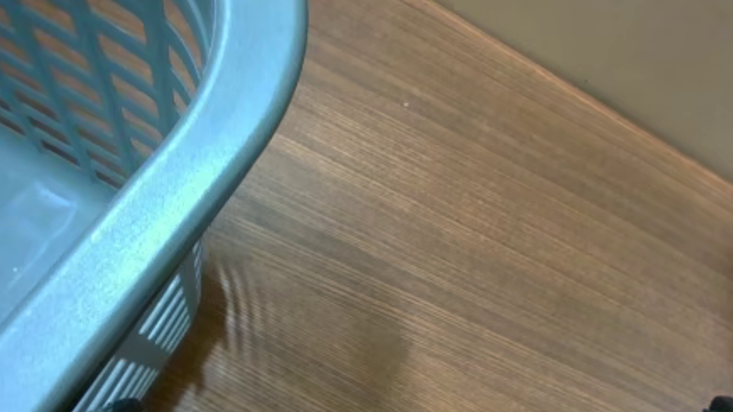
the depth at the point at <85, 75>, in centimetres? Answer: About 25.5 cm from the camera.
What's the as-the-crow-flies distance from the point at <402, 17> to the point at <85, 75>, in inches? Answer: Roughly 11.7 in in a straight line.
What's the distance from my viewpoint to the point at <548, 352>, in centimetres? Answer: Maybe 39.4 cm.
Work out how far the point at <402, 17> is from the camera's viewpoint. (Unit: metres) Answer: Approximately 0.486 m.
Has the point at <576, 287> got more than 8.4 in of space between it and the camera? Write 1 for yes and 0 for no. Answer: 1
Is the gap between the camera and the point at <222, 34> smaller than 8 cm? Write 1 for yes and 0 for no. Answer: 0
